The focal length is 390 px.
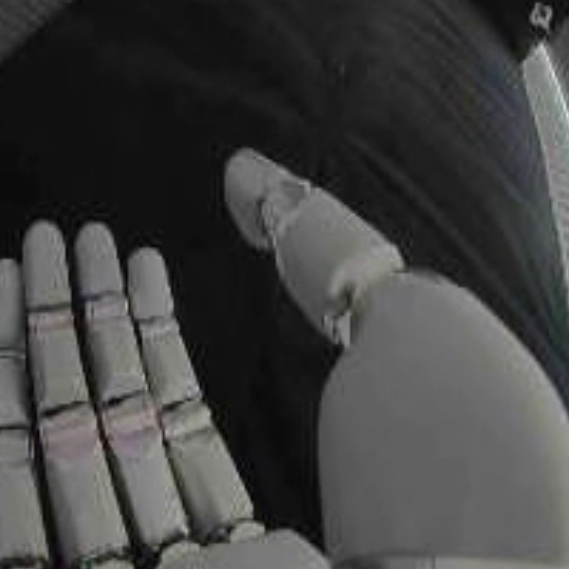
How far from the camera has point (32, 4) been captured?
23.1 cm

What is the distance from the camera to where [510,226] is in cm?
153.3

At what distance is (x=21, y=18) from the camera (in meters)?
0.227

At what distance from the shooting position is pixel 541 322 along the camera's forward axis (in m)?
1.450
